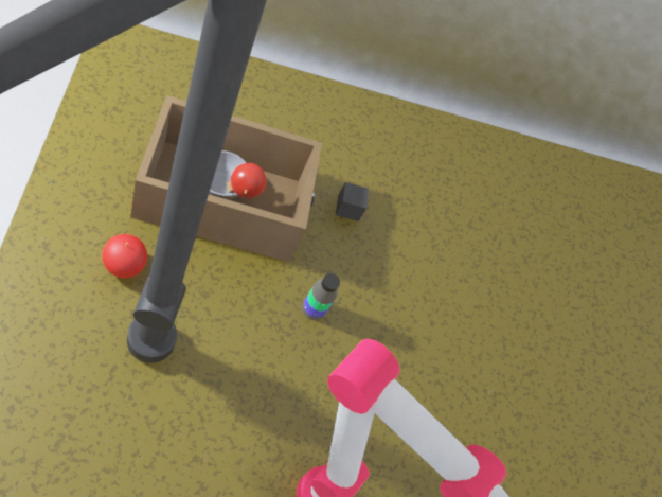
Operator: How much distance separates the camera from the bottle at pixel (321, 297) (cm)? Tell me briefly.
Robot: About 123 cm.
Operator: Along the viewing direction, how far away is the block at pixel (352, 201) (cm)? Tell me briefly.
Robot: About 139 cm.
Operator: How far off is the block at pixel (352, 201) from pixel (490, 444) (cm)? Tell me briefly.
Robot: Around 51 cm, point to point.
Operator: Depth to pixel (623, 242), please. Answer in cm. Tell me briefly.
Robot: Somewhere near 163 cm.
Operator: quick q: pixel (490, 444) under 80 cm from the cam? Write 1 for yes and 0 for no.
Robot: 0
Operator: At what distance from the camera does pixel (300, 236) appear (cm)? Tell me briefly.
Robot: 127 cm or so.
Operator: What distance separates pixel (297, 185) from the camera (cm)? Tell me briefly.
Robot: Somewhere near 143 cm.
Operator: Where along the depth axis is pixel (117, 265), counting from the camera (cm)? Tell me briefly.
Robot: Depth: 118 cm.
